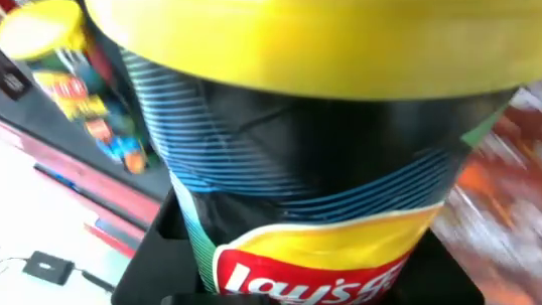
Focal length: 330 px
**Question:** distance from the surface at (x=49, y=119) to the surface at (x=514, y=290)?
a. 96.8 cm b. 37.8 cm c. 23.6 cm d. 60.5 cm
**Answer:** d. 60.5 cm

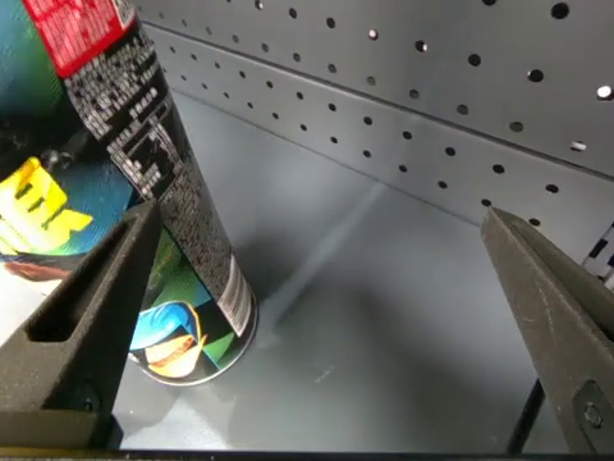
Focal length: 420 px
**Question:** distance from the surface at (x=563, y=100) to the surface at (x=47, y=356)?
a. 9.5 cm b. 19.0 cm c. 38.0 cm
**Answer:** b. 19.0 cm

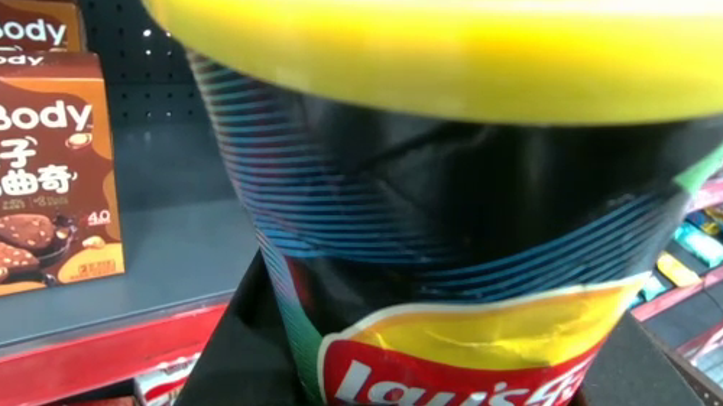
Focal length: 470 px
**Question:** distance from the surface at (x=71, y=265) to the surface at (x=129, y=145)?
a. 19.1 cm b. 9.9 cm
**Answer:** a. 19.1 cm

